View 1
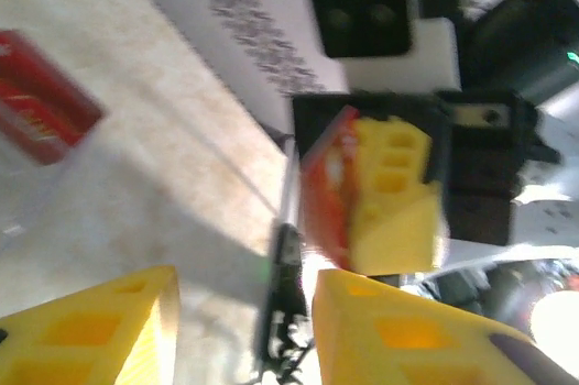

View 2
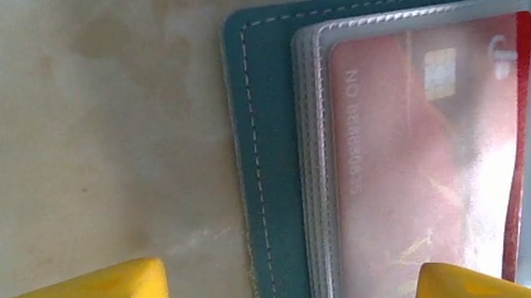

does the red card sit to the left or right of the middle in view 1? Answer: left
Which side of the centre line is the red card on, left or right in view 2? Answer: right
